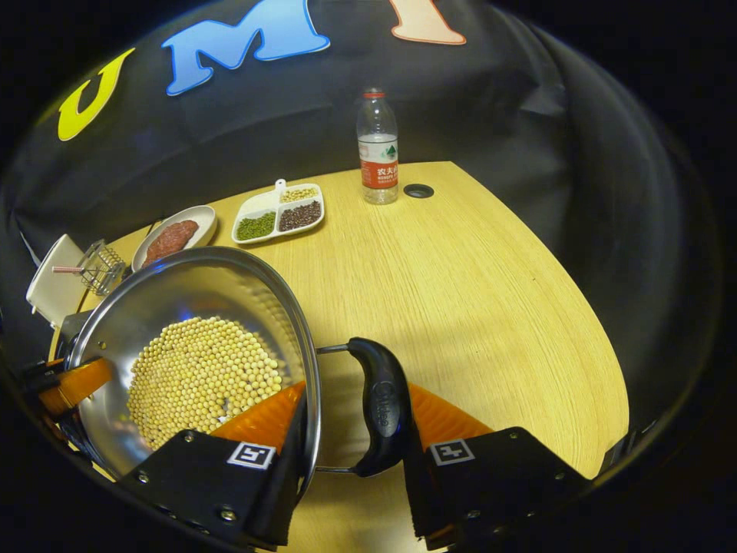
[INFO] the point at (520, 206) distance from lens: 57 centimeters
[INFO] far object the soybeans at (204, 376) vs the point at (426, 154): the point at (426, 154)
[INFO] 3D dist the point at (280, 140) to the pot at (184, 292): 41 centimeters
[INFO] which farther the pot at (184, 292) or the point at (280, 140): the point at (280, 140)
